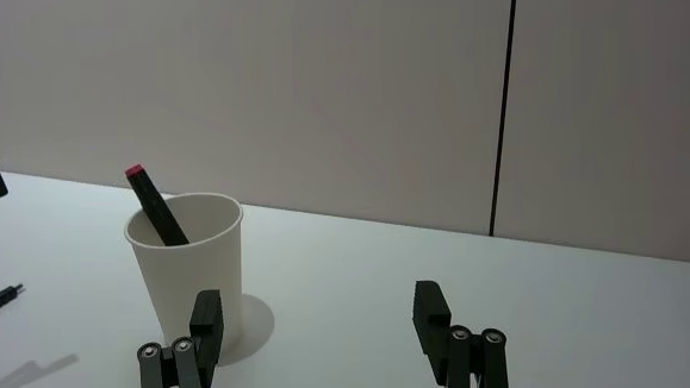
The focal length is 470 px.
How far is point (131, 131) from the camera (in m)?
0.655
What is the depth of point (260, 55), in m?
0.542
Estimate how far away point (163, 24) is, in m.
0.570
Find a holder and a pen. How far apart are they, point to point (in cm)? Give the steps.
Holder: pixel (187, 263), depth ≈ 32.4 cm
Pen: pixel (155, 205), depth ≈ 37.2 cm
Difference across the image ≈ 5.2 cm
Depth difference = 37.2 − 32.4 = 4.8 cm
Straight-line distance = √(difference across the image² + depth difference²) = √(5.2² + 4.8²) = 7.1 cm
